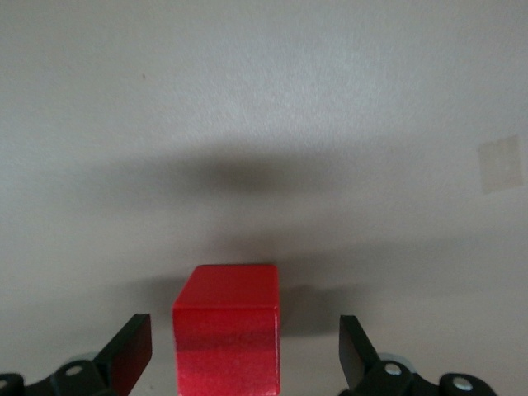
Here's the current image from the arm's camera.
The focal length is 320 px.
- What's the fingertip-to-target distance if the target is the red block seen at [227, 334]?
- Close to 0.025 m.
